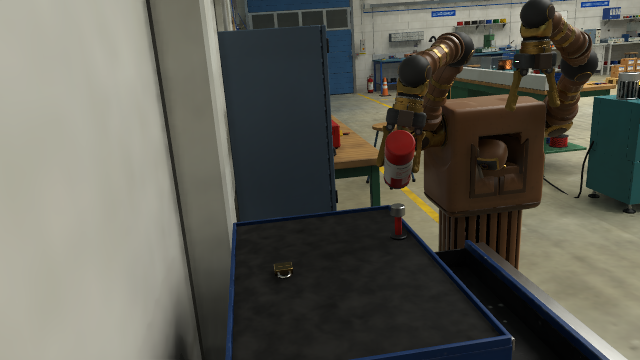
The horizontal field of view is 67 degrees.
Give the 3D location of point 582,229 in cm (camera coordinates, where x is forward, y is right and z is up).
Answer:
(351.8, 192.0, -36.2)

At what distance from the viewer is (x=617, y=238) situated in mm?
3333

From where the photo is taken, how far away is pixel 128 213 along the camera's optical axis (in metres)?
0.886

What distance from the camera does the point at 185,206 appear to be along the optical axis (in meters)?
1.420

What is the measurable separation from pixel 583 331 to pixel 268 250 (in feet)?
2.338

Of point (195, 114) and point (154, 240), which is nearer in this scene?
point (154, 240)

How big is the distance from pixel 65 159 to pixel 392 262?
27.73 inches

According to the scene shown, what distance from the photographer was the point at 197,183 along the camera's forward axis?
140.7 cm

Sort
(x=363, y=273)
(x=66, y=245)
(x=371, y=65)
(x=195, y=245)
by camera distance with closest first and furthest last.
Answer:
1. (x=66, y=245)
2. (x=363, y=273)
3. (x=195, y=245)
4. (x=371, y=65)

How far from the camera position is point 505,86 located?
520.7 cm

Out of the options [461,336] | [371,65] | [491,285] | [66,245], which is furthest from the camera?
[371,65]

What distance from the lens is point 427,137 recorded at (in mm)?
1504

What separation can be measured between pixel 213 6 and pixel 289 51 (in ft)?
11.167

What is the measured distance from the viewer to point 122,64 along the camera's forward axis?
0.957 metres

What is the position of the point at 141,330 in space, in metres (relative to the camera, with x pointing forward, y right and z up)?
(0.890, -0.330, -0.278)

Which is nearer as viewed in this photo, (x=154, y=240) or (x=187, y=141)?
(x=154, y=240)

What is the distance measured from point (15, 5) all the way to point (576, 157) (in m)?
5.863

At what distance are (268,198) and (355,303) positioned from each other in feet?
3.014

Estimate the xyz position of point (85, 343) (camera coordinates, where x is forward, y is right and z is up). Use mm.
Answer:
(619, -302, -211)

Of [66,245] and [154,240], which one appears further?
[154,240]

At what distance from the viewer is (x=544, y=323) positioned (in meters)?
1.075

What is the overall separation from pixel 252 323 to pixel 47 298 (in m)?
0.415

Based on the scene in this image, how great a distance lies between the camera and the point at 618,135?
374.1 cm
